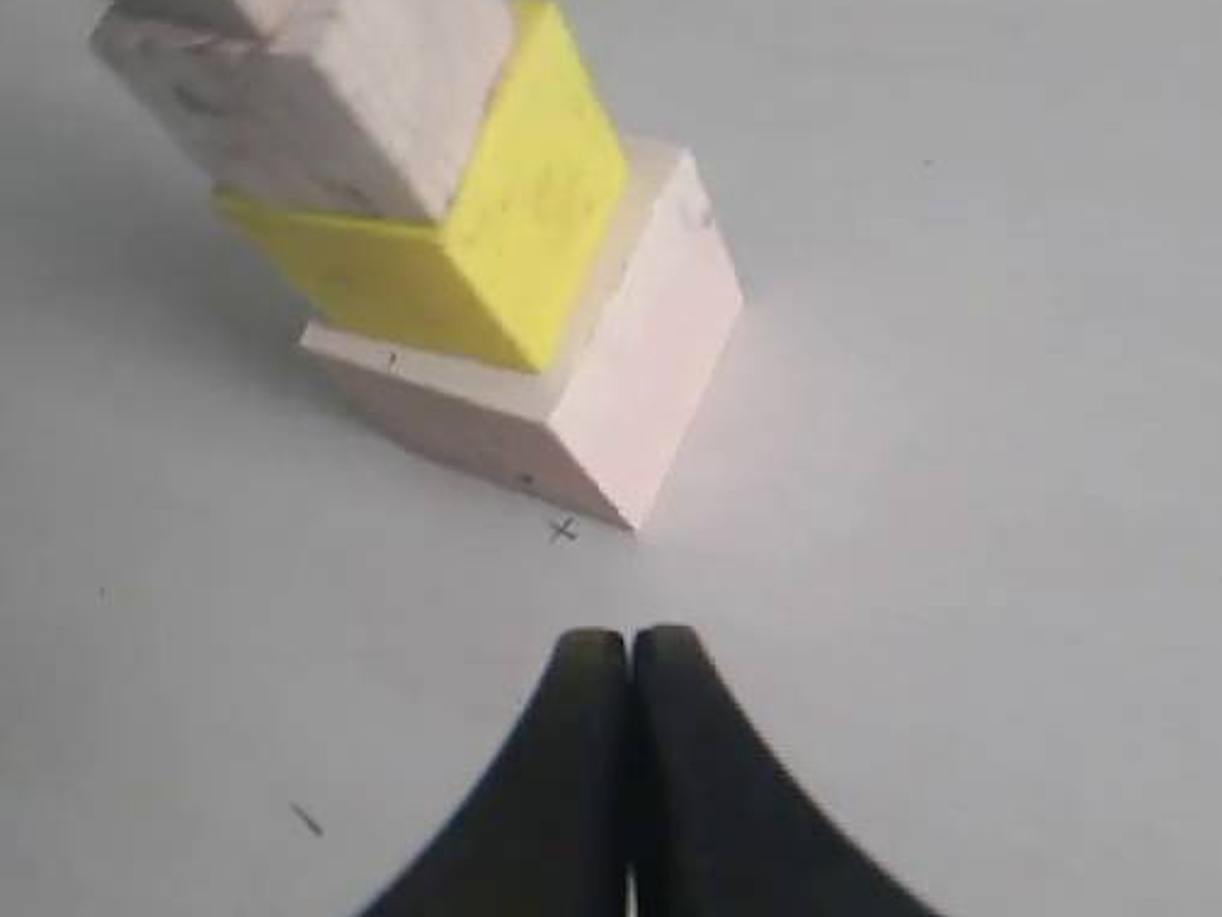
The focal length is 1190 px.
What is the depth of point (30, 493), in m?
0.427
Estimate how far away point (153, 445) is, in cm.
42.0
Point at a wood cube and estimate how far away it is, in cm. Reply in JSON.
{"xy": [583, 433], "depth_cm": 29.9}
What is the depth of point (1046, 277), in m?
0.353
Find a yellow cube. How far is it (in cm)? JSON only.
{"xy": [481, 285], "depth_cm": 25.6}
